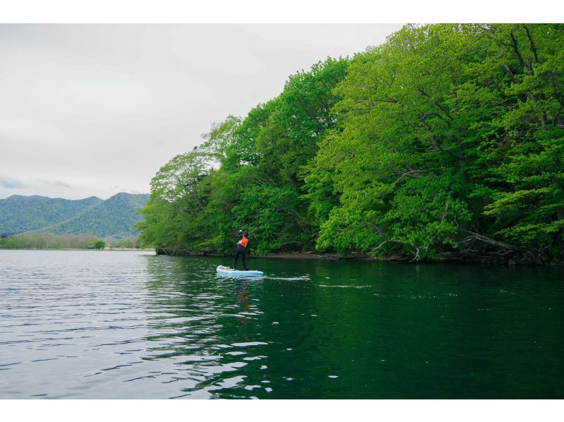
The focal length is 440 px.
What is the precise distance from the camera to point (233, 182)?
61.2 meters

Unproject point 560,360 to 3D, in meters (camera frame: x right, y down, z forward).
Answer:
(4.92, 2.64, 7.79)

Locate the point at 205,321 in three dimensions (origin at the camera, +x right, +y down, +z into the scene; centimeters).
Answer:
(-204, 295, 1177)

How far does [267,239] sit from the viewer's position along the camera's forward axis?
58.5 m

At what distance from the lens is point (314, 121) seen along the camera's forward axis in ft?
171

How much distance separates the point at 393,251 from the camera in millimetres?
43938

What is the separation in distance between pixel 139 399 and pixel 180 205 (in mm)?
71191

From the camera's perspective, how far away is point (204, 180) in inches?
2808

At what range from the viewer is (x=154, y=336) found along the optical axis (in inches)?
391

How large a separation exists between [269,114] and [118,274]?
36.4m

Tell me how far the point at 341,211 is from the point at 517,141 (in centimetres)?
1375

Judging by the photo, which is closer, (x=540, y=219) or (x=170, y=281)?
(x=170, y=281)

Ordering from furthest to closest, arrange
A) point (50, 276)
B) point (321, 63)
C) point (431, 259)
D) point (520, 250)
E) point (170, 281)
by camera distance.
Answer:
1. point (321, 63)
2. point (431, 259)
3. point (520, 250)
4. point (50, 276)
5. point (170, 281)

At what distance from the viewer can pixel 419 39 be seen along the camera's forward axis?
114ft

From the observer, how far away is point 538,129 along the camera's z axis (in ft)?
95.3

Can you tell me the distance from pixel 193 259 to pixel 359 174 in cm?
2980

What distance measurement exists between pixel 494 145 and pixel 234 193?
39332 mm

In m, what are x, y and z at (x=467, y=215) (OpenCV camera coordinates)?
(13.06, 0.32, 31.09)

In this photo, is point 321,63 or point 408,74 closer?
point 408,74

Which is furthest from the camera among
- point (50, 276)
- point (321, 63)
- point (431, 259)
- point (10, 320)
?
point (321, 63)

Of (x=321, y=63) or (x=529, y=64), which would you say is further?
(x=321, y=63)

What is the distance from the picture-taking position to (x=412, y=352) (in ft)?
27.6

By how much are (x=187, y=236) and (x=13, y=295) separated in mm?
57787
